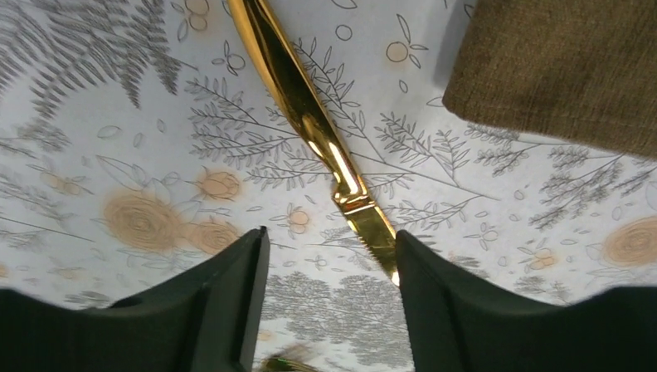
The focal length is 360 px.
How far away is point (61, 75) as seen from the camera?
0.152 meters

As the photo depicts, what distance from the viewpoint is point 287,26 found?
0.137 m

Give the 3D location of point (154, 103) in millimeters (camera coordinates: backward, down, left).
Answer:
(-157, -36, 76)

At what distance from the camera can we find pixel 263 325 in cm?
25.3

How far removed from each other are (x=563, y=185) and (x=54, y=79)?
9.44 inches

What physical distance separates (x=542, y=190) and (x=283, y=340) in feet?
0.659

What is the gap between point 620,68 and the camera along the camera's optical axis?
111 mm

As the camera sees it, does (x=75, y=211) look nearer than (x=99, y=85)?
No

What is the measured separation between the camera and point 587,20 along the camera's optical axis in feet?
0.358

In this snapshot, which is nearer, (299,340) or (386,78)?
(386,78)

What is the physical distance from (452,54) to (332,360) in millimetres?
240

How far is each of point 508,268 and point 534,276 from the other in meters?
0.019

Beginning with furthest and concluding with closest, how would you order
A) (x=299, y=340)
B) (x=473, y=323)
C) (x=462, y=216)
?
1. (x=299, y=340)
2. (x=462, y=216)
3. (x=473, y=323)

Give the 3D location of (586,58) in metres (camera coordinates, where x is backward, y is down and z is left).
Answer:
(-0.114, -0.042, -0.084)

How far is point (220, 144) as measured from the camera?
0.168 meters

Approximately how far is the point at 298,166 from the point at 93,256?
0.146 m

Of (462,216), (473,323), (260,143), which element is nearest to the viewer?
(473,323)

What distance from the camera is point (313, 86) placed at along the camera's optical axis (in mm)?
147

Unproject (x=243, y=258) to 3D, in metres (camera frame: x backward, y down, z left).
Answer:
(-0.117, 0.024, 0.028)

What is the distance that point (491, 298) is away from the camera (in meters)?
0.073

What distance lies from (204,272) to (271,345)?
0.655 feet

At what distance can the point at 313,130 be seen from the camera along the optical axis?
15.9cm

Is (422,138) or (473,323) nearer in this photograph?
(473,323)
